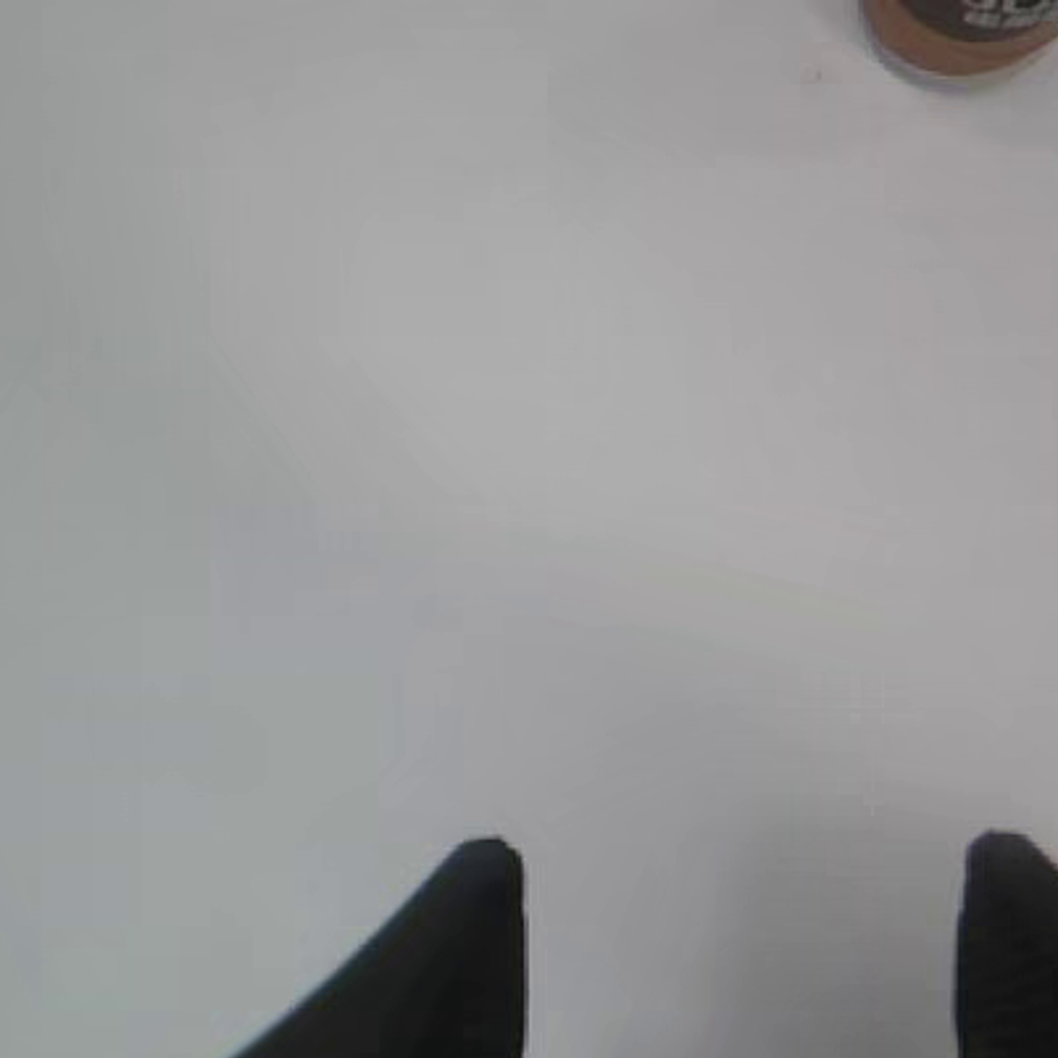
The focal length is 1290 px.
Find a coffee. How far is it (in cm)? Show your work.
Location: (946, 38)
Endpoints: (877, 38), (1054, 38)
Apparent size = 1054 - 877 = 177 px
Actual size ≈ 4.5 cm
Depth = focal length · actual size / apparent size = 1290 · 4.5 / 177 = 32.8 cm
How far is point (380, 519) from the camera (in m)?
0.349
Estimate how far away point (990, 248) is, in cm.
35.1
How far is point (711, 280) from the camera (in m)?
0.348
